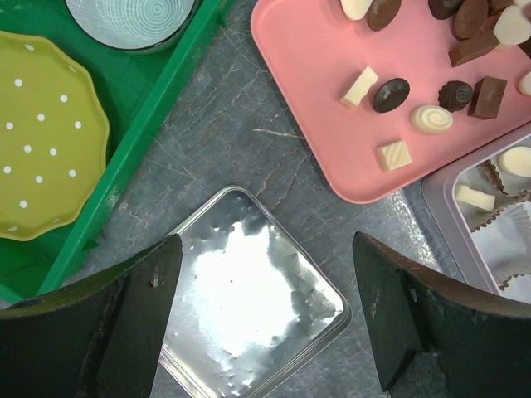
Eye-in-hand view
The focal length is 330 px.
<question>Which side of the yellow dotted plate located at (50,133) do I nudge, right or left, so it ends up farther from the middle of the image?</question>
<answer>right</answer>
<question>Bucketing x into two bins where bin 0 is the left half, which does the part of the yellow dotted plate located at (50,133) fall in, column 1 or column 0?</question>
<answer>column 0</answer>
